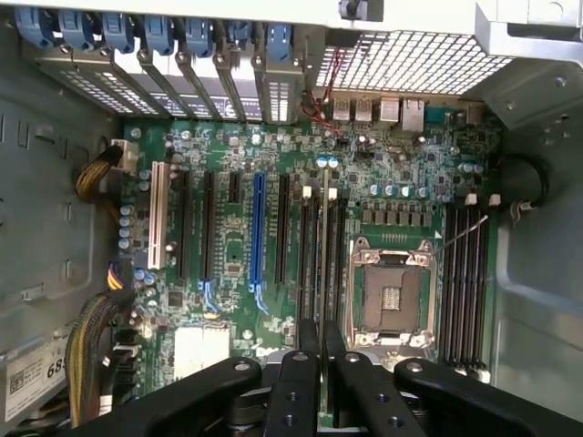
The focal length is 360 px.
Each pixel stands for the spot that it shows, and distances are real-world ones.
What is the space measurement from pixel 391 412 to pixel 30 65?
240 millimetres

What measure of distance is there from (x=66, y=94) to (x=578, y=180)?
0.34m

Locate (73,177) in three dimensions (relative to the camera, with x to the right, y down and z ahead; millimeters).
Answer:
(-148, -31, 243)

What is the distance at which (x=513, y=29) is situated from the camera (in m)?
0.17

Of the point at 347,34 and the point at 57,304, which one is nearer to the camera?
the point at 347,34

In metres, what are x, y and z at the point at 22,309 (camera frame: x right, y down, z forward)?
(-0.151, 0.049, 0.199)

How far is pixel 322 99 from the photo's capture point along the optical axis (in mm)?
278

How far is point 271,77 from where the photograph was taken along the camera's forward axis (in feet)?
0.66

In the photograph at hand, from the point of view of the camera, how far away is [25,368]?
20.5 cm

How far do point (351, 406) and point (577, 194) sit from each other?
0.23m

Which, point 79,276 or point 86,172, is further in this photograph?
point 79,276

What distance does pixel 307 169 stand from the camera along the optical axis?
303mm

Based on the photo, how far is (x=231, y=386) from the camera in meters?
0.09

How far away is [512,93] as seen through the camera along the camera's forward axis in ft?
0.74

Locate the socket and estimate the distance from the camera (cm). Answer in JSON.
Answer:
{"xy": [392, 297], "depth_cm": 30.5}

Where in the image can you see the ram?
(325, 264)

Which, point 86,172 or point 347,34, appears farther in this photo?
point 86,172

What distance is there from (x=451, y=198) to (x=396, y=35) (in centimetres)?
17.3

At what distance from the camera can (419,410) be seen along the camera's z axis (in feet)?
0.32
